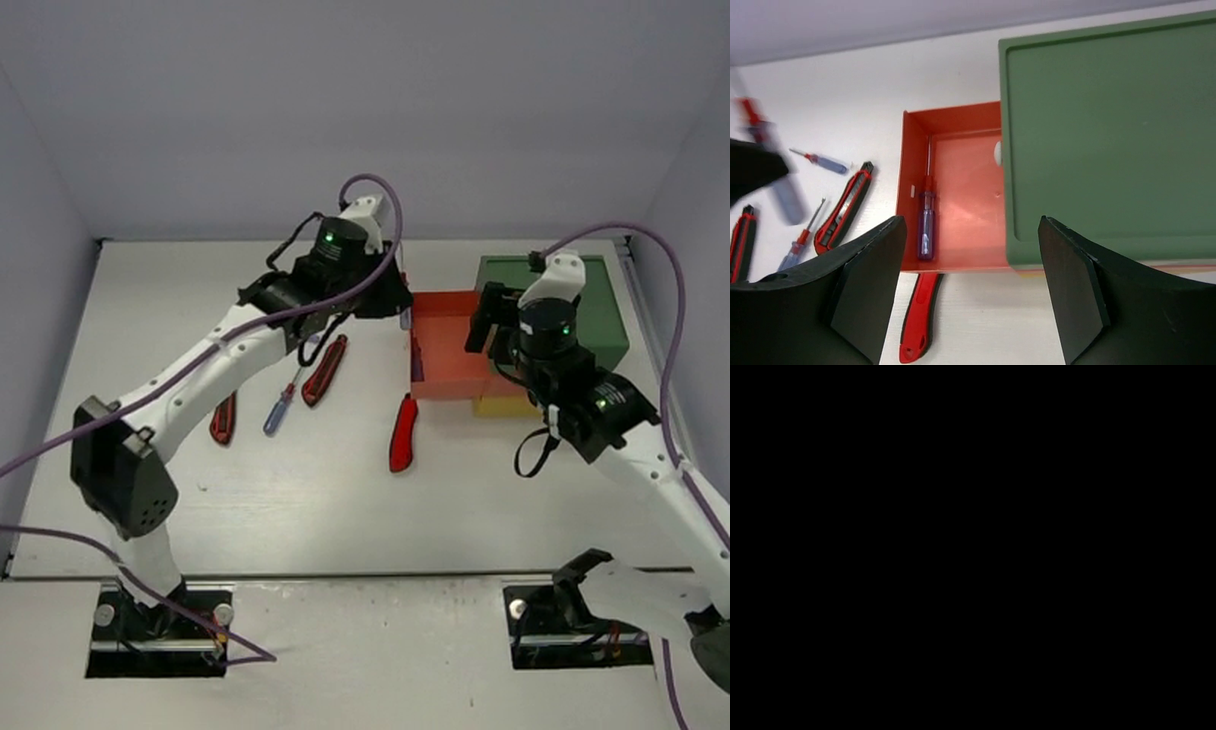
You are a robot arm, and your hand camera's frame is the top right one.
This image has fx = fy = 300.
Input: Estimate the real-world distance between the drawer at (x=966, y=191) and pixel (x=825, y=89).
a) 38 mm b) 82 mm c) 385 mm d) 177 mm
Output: c
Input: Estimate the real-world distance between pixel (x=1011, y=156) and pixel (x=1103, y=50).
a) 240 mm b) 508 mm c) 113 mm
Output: c
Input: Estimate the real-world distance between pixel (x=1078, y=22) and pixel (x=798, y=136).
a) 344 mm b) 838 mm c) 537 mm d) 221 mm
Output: c
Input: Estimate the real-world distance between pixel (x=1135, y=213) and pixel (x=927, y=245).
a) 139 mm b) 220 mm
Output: b
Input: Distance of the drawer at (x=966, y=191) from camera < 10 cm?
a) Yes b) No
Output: b
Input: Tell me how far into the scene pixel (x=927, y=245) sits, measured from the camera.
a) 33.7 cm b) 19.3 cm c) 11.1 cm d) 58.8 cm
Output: a
